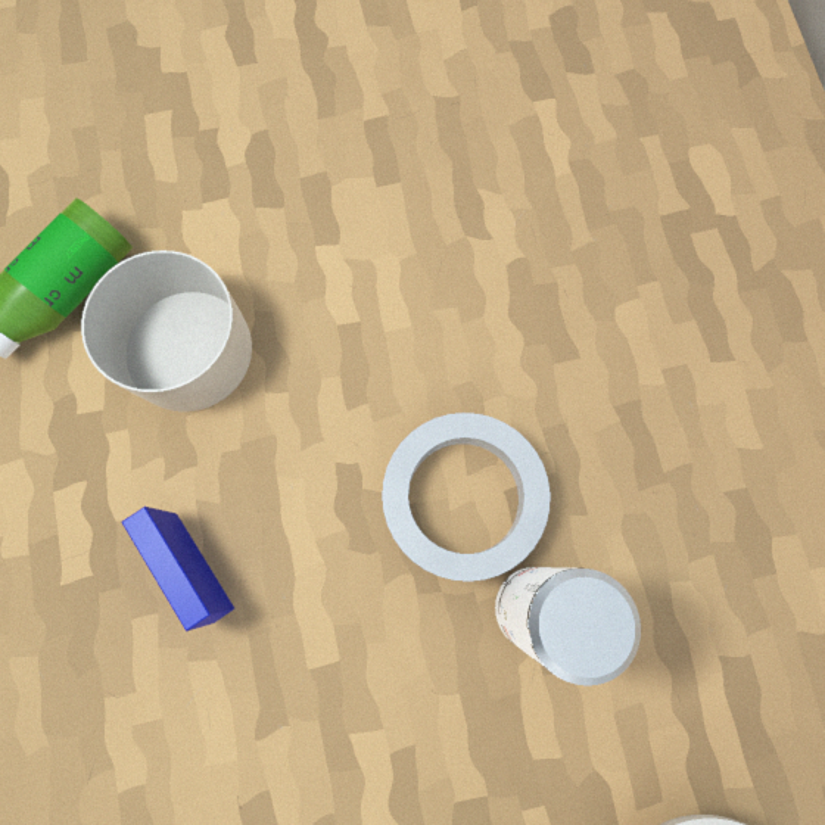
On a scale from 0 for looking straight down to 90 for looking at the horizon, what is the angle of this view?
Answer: Approximately 13 deg
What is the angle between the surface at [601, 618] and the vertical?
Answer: Approximately 90 deg
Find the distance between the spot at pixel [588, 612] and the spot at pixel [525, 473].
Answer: Approximately 13.6 centimeters
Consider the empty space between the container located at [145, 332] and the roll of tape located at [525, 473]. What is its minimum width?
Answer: Approximately 12.2 centimeters
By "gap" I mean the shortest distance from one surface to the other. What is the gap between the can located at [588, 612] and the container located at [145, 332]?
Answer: Approximately 22.8 centimeters
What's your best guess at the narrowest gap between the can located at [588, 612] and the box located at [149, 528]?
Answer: Approximately 17.2 centimeters
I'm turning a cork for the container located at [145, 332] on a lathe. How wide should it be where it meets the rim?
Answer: Approximately 9.2 centimeters
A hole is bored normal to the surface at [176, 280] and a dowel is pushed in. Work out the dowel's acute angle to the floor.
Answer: Approximately 2 deg
